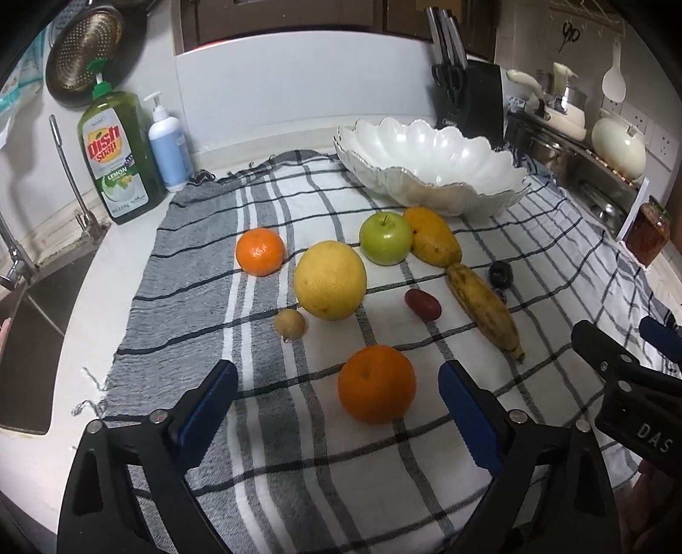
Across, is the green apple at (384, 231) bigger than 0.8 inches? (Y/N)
Y
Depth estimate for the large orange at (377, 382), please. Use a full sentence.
The large orange at (377, 382) has a depth from the camera of 5.4 inches.
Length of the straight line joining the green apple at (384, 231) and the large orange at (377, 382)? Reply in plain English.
Straight-line distance, the green apple at (384, 231) to the large orange at (377, 382): 5.2 inches.
